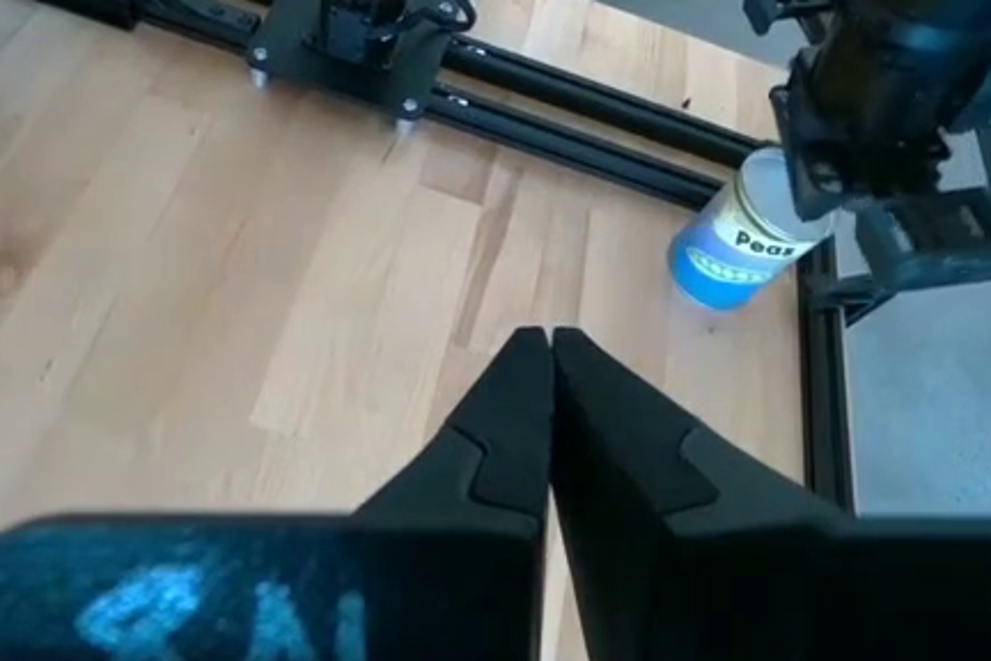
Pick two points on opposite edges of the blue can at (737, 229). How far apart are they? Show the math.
True size ≈ 6.4 cm
Edge pixels: (712, 198), (775, 276)
Apparent size = √((775 - 712)² + (276 - 198)²) = 100 px
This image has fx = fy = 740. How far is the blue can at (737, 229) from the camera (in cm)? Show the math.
Distance from the camera = focal length · true size / apparent size = 740 · 6.4 / 100 = 47.4 cm
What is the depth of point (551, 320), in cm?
47.8
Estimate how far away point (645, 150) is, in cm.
57.6
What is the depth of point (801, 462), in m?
0.468
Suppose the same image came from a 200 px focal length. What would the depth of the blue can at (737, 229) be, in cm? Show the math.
Distance from the camera = focal length · true size / apparent size = 200 · 6.4 / 100 = 12.8 cm
